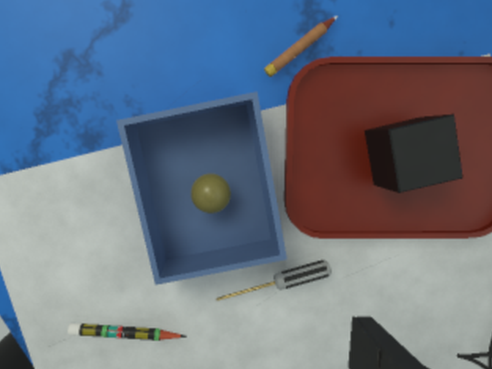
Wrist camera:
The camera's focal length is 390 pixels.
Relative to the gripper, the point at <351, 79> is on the right.
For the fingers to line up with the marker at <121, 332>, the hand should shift 91 millimetres left.
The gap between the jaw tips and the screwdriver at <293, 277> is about 341 millimetres.
